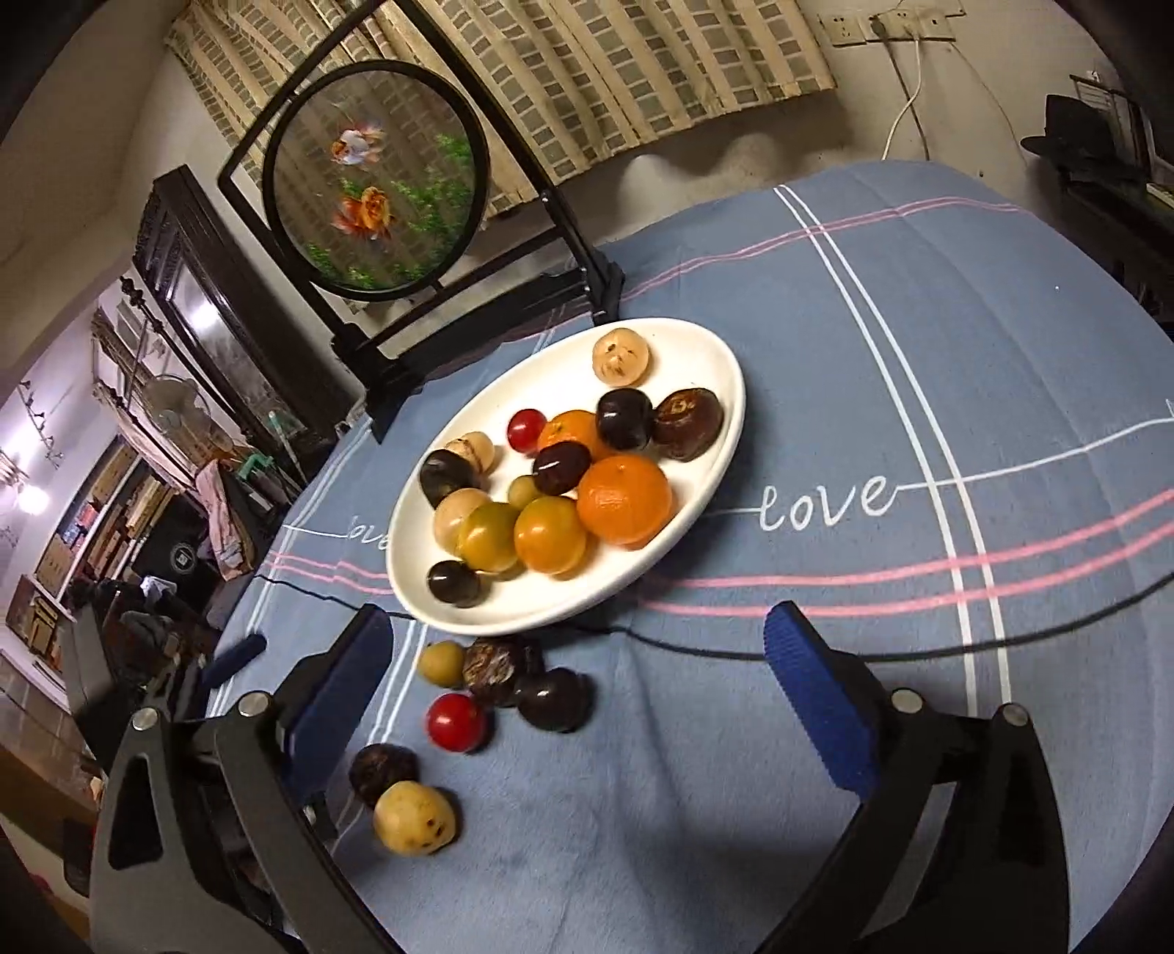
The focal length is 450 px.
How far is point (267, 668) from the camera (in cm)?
33.6
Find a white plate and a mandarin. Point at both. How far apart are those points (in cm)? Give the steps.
White plate: at (734, 412), depth ≈ 20.5 cm
Mandarin: at (624, 501), depth ≈ 20.1 cm
Offset across the image ≈ 6.8 cm
Depth offset = 20.5 − 20.1 = 0.4 cm
Distance = √(offset across the image² + depth offset²) = √(6.8² + 0.4²) = 6.8 cm
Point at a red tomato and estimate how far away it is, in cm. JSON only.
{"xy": [457, 721], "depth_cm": 18.5}
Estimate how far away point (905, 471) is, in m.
0.163
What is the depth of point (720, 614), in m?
0.179
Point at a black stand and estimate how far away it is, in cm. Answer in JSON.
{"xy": [382, 191], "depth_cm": 38.5}
